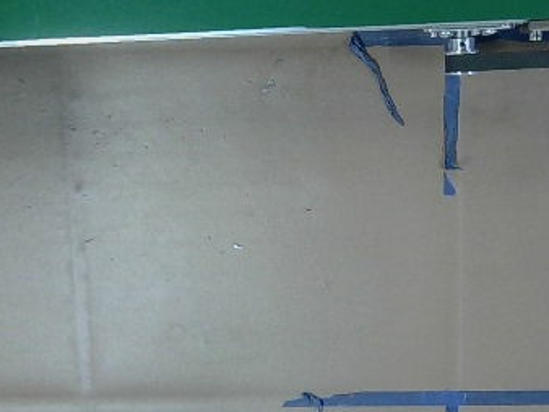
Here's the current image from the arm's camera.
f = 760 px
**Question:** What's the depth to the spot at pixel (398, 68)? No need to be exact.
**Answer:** 472 millimeters

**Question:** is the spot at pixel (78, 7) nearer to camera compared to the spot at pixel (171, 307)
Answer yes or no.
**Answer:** yes

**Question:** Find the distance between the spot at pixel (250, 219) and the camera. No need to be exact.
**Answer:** 502 millimeters

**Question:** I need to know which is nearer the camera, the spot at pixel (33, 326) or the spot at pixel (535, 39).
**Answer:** the spot at pixel (535, 39)

